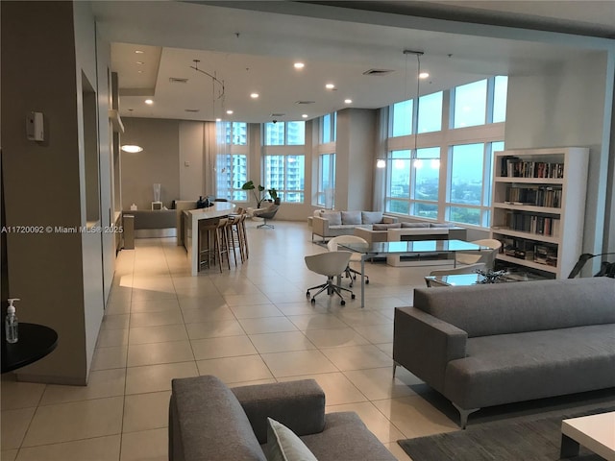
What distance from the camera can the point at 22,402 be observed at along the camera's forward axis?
137 inches

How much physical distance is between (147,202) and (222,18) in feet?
40.8

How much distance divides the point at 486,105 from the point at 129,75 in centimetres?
721

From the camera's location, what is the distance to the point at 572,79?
627 centimetres

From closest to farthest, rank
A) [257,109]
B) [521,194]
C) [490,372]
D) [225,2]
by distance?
[490,372] → [225,2] → [521,194] → [257,109]

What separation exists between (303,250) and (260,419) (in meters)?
8.54

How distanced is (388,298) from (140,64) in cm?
636

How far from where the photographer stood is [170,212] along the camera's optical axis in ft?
41.1

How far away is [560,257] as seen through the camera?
6148 mm

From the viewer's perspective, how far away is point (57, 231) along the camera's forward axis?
372cm

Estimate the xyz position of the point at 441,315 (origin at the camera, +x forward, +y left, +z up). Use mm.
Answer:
(3621, -992, -629)

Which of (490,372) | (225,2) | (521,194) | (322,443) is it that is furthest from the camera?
(521,194)

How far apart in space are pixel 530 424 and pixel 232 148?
618 inches

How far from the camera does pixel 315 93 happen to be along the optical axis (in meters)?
10.9

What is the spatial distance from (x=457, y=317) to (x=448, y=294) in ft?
0.61

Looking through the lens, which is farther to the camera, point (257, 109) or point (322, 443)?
point (257, 109)

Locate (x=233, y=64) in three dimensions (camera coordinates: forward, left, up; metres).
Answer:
(8.07, 1.23, 2.73)

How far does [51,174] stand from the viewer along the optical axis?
3.67 meters

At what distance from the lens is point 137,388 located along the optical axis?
12.3ft

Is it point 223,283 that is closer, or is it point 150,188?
point 223,283

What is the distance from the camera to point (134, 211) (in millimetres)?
12125

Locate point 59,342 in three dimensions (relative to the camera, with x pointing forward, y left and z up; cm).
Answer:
(379, 193, -87)

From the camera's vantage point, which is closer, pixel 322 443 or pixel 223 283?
pixel 322 443
